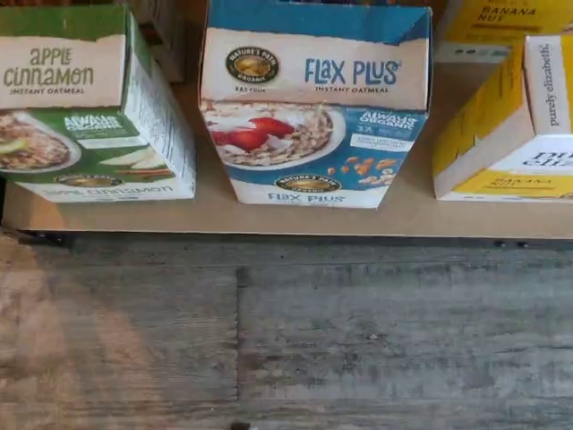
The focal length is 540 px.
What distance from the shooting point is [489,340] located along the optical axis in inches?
21.24

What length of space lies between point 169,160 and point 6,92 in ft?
0.393

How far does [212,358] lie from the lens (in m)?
0.543

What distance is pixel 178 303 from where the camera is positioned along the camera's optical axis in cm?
55.2

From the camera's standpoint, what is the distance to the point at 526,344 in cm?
53.8

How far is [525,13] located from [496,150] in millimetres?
139

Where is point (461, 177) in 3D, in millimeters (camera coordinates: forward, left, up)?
(409, -126, 35)

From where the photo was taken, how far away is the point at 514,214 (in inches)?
18.98

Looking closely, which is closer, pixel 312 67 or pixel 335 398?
pixel 312 67

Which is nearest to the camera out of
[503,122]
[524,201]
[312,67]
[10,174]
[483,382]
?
[312,67]

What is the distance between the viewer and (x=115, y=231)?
0.488 m

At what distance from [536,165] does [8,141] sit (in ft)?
1.054

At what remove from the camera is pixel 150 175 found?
1.302ft

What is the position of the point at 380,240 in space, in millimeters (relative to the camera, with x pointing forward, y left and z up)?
(552, -89, -16)

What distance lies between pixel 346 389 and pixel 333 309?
0.257ft

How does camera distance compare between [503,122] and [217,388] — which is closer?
[503,122]

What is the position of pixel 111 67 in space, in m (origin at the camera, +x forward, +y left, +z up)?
(0.292, 0.098, 0.084)

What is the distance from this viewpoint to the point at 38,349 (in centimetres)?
55.0

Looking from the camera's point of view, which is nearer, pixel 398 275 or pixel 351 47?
pixel 351 47

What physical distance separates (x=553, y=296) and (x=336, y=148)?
33.3 cm

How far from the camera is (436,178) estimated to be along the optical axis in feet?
1.555

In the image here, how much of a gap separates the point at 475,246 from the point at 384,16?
1.043 ft

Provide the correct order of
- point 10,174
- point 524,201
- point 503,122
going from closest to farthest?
point 503,122 < point 10,174 < point 524,201
